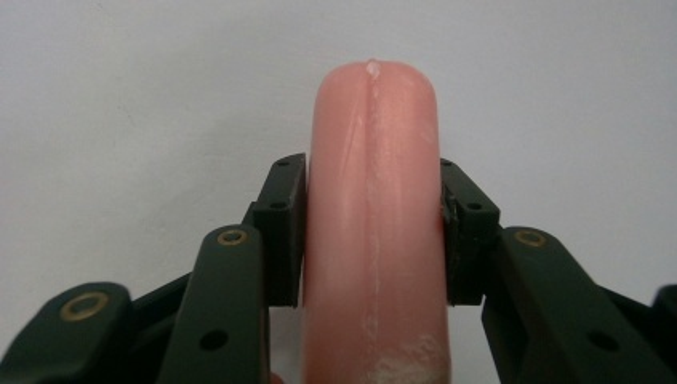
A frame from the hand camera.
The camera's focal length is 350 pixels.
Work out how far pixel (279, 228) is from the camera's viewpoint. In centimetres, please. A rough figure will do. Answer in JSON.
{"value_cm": 8}
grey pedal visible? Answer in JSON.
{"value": false}
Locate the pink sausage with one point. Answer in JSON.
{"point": [373, 199]}
